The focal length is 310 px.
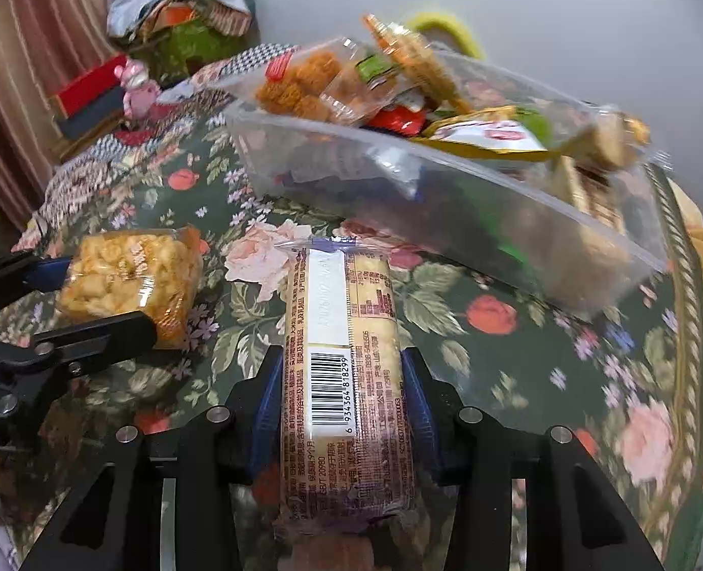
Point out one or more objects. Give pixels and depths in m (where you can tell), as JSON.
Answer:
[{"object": "long cracker packet", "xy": [340, 350], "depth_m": 0.112}, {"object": "pink toy", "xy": [140, 86], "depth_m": 0.615}, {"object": "clear plastic bin", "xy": [477, 208]}]

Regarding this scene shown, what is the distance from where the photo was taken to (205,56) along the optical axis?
1.022 metres

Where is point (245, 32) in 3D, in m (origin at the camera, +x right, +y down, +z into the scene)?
(-0.480, -1.167, 1.034)

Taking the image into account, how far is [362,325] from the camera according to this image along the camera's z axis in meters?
0.121

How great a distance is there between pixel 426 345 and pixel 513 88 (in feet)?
0.681

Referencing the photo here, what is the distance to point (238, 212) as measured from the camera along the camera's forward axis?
0.707 ft

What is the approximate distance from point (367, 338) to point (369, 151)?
83 mm

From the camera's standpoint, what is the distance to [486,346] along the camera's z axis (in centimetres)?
14.7

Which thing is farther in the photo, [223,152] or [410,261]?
[223,152]

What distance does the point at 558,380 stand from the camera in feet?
0.437

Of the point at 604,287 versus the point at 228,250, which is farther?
the point at 228,250

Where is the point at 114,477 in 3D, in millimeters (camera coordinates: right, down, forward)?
(-58, 48, 49)

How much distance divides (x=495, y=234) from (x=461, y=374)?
68 mm

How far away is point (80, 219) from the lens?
0.902 feet

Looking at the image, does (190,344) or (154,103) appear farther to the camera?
(154,103)

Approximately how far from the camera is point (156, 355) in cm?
14.9

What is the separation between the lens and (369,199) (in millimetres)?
166

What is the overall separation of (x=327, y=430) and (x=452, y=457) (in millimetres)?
42
